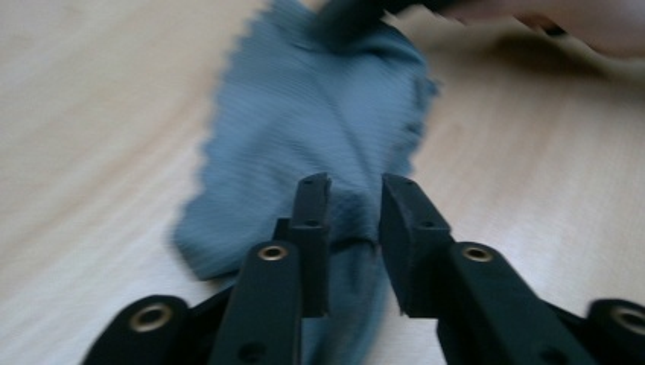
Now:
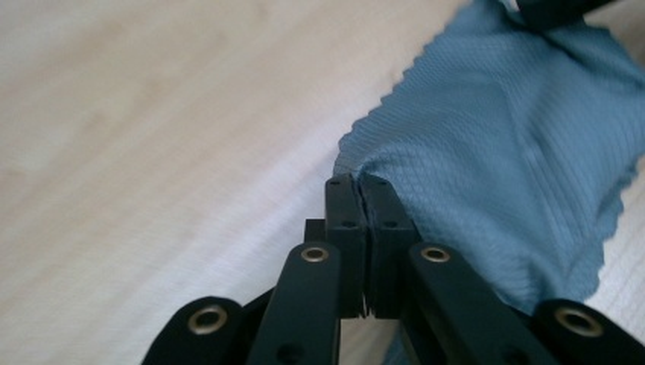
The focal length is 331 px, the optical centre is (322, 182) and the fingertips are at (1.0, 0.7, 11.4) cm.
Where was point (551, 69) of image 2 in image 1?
[356, 65]
